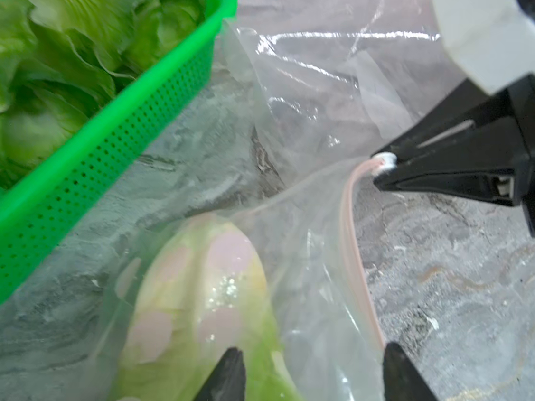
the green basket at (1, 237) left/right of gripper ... left
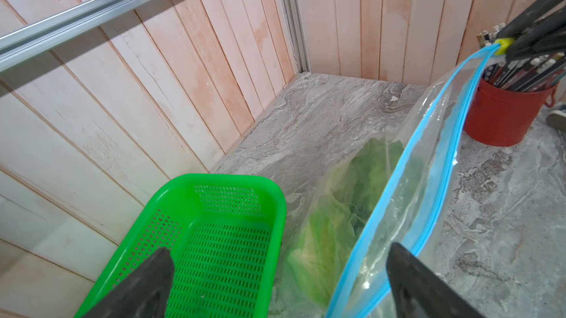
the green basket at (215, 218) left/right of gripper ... left
